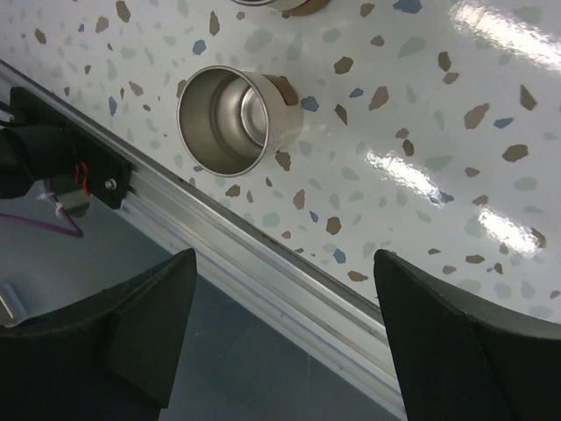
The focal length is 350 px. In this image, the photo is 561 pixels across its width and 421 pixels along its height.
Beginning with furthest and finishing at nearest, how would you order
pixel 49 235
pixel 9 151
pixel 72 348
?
1. pixel 49 235
2. pixel 9 151
3. pixel 72 348

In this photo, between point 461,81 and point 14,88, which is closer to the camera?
point 461,81

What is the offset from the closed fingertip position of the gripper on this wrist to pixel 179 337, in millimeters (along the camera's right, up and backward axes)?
(-38, -26, 26)

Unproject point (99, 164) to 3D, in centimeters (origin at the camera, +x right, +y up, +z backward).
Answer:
(-22.6, 6.2, -41.1)

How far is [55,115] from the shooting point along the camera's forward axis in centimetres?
41.5

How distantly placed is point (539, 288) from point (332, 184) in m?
0.188

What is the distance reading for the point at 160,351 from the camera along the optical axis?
106 millimetres

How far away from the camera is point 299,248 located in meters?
0.353

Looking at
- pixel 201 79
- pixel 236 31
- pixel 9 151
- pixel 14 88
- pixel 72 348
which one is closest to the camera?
pixel 72 348

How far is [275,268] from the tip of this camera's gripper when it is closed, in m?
0.225

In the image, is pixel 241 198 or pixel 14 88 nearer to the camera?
pixel 241 198

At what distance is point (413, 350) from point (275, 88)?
21.4cm

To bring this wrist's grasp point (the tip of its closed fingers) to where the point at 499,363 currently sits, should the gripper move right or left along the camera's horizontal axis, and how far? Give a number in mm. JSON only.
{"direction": "right", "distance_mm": 39}

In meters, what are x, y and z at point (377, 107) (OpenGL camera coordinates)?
(0.073, 0.087, -0.278)

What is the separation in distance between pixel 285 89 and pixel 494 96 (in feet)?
0.508

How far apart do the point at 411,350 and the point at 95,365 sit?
0.084 m

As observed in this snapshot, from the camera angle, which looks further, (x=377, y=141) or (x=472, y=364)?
(x=377, y=141)

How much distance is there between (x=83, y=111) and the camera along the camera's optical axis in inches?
16.17

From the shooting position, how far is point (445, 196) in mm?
279

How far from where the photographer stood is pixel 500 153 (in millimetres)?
254

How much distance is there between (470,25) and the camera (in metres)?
0.235

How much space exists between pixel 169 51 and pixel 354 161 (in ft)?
0.694

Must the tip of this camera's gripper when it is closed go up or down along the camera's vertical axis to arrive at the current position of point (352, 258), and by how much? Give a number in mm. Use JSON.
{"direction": "down", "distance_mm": 23}

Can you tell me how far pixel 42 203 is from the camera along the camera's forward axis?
1.642 ft

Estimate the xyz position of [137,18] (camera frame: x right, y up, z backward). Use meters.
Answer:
(-0.149, 0.196, -0.339)

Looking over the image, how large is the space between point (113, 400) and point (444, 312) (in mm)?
80

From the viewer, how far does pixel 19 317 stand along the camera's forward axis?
611 mm
